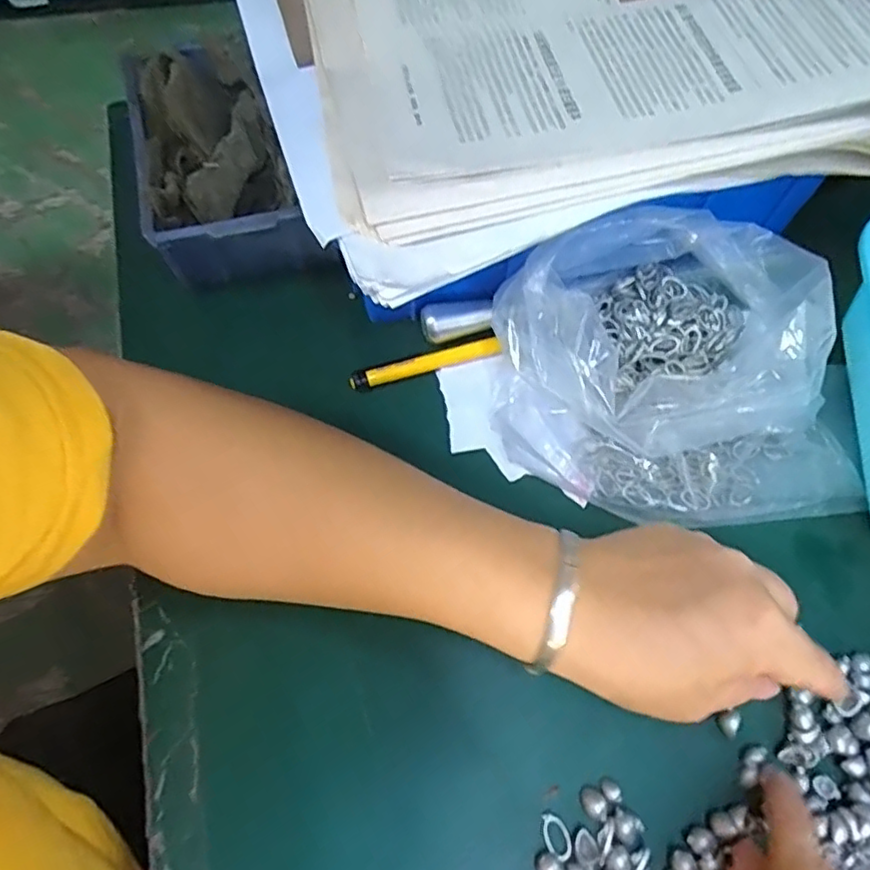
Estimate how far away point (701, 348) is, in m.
0.272
